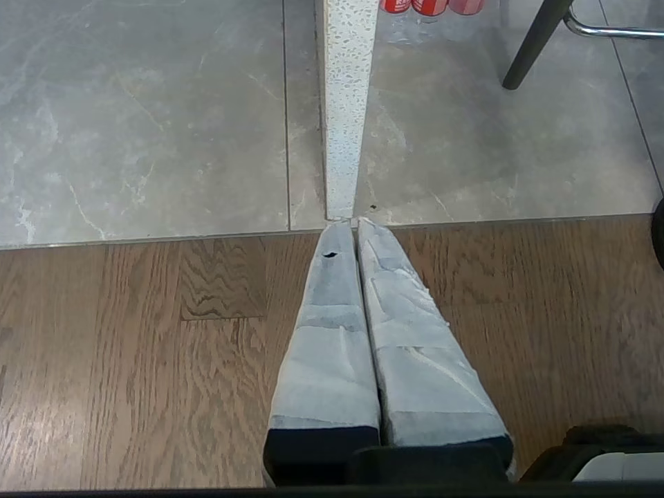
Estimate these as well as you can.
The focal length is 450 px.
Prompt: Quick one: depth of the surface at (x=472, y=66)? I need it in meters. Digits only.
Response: 0.834

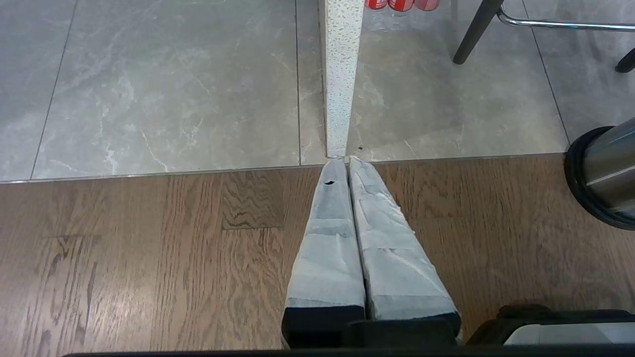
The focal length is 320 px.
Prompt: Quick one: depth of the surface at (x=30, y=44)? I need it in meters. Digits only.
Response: 0.842

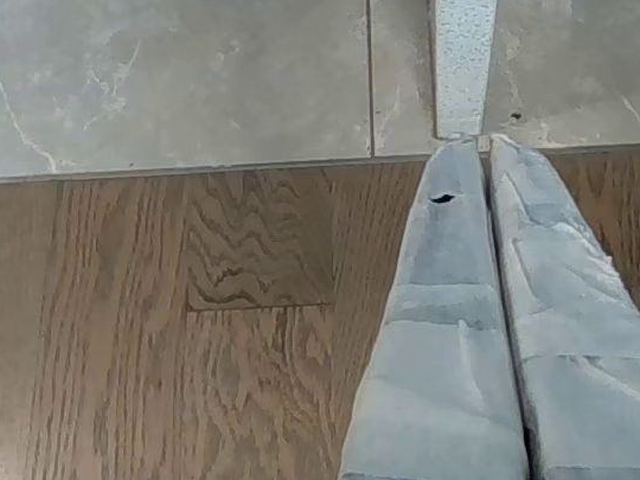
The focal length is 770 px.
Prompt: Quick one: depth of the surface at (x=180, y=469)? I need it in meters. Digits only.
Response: 0.657

